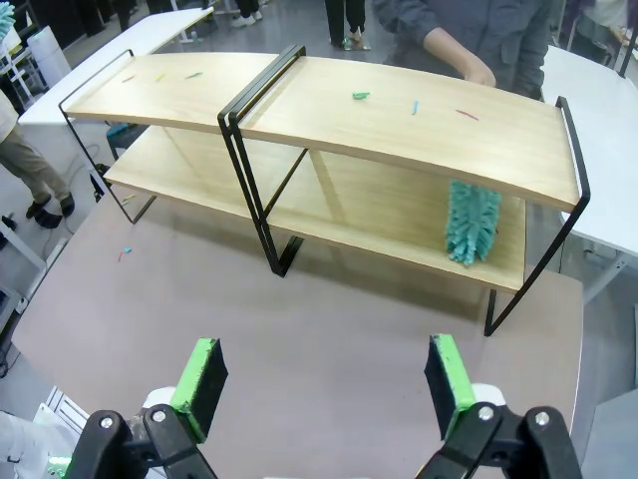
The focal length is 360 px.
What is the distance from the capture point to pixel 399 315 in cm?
61.1

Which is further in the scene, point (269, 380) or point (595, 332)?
point (595, 332)

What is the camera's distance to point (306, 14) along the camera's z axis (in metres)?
3.715

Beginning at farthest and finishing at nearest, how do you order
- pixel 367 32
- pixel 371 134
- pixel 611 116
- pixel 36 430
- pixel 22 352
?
pixel 367 32 → pixel 611 116 → pixel 22 352 → pixel 36 430 → pixel 371 134

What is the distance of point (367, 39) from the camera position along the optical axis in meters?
3.103

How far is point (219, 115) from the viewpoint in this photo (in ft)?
1.304

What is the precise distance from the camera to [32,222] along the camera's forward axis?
2.104 metres

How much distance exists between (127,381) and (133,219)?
0.406 meters

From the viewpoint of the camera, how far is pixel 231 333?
62.0cm

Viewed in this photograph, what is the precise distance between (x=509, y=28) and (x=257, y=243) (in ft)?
2.301

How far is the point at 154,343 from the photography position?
0.618 meters

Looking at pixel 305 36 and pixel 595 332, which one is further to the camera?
pixel 305 36

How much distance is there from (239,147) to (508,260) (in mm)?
399

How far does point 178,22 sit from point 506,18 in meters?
1.790

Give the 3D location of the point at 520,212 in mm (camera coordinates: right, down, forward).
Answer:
(323, -54, 517)

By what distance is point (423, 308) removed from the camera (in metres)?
0.613

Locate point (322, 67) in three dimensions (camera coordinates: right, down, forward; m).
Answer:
(0.004, -0.254, 0.470)

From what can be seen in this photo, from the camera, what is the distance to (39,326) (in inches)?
25.60

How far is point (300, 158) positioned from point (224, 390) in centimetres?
42.6

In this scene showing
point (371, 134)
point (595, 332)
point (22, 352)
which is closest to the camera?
point (371, 134)

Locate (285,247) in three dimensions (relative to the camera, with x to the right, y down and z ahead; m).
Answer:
(-0.068, 0.004, 0.713)

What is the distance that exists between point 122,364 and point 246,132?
505 mm

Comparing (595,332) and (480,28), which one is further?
(595,332)
